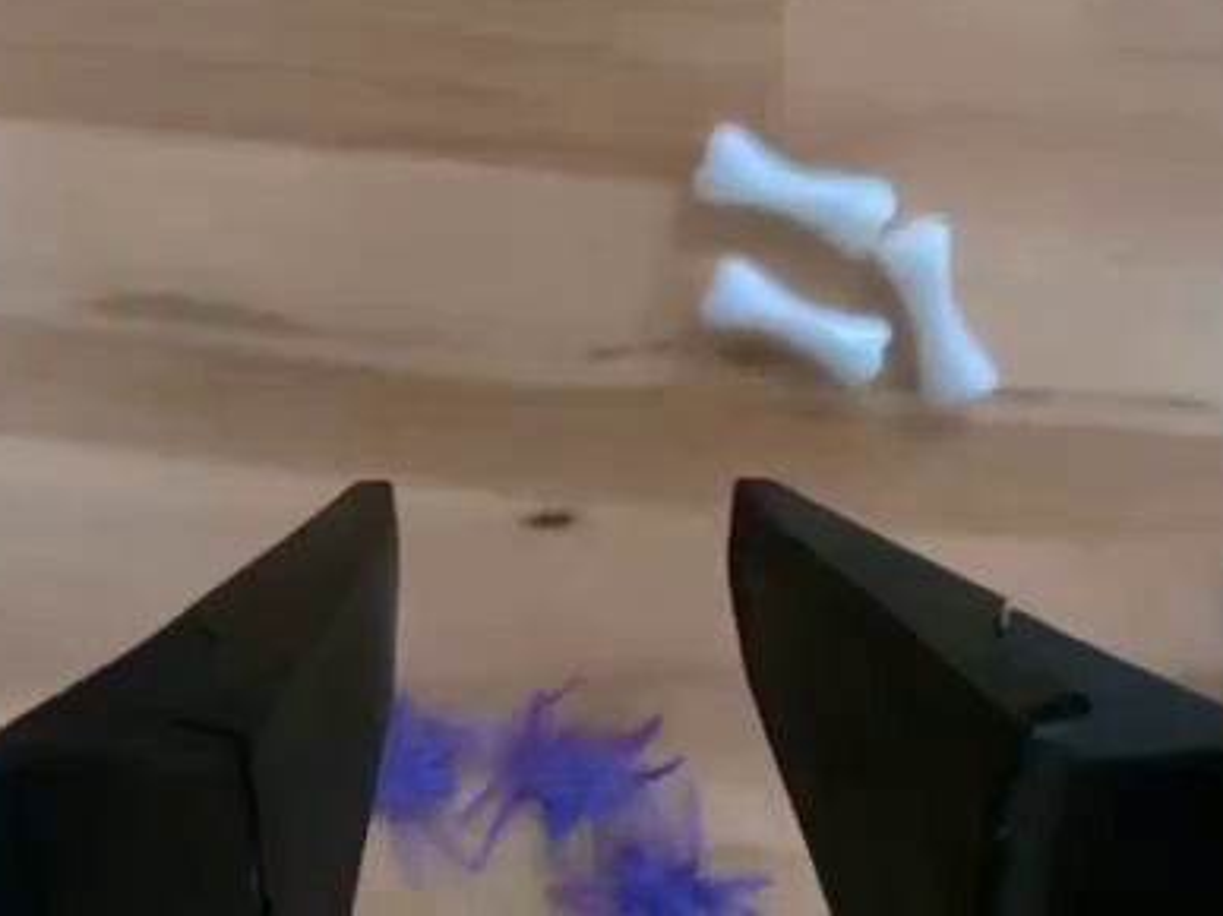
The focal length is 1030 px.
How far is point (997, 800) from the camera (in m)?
0.06
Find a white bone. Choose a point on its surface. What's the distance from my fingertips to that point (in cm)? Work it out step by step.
Where the fingertips would meet: at (579, 519), depth ≈ 10.9 cm
White bone: at (835, 203), depth ≈ 13.6 cm
Ahead = object depth − fingertip depth = 13.6 − 10.9 = 2.7 cm
Right of the fingertips ≈ 3.7 cm
Down from the fingertips ≈ -3.7 cm
Distance = √(ahead² + right² + down²) = √(2.7² + 3.7² + (-3.7)²) = 5.9 cm
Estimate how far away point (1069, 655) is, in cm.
6.8
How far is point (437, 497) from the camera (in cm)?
14.6
